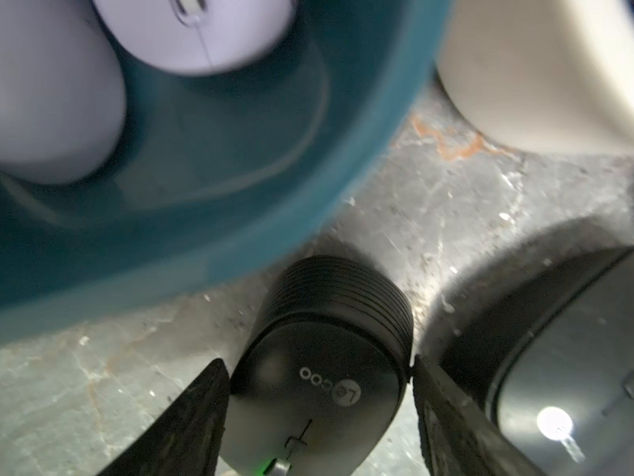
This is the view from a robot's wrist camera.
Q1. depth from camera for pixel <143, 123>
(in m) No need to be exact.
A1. around 0.10m

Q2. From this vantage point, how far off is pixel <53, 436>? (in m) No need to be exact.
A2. around 0.13m

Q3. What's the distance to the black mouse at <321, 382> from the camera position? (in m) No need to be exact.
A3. around 0.09m

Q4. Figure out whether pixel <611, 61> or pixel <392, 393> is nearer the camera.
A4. pixel <611, 61>

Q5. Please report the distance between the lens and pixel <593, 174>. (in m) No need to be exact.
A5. around 0.10m

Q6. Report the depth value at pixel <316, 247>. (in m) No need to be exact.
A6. around 0.11m

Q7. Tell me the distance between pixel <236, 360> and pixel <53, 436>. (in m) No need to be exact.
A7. around 0.10m

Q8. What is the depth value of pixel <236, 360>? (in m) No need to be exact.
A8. around 0.12m

